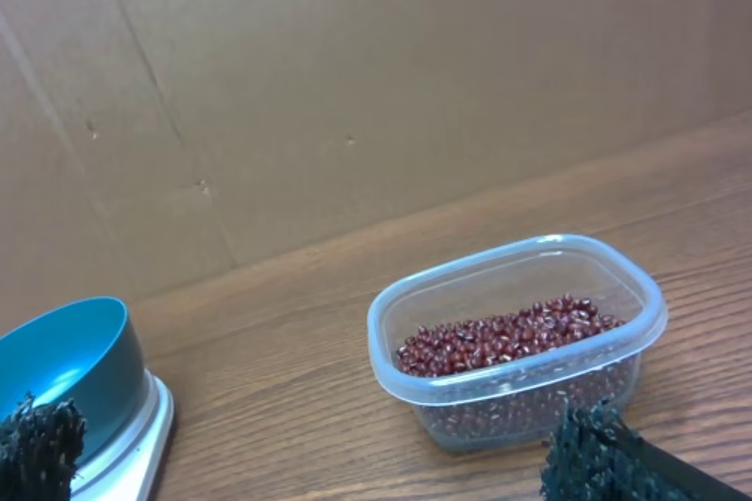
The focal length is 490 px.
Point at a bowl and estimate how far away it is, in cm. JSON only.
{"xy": [491, 406], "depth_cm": 26.0}
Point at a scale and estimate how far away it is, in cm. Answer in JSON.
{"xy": [112, 482], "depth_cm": 34.0}
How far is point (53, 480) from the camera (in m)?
0.086
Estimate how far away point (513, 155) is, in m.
0.592
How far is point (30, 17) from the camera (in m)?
0.540
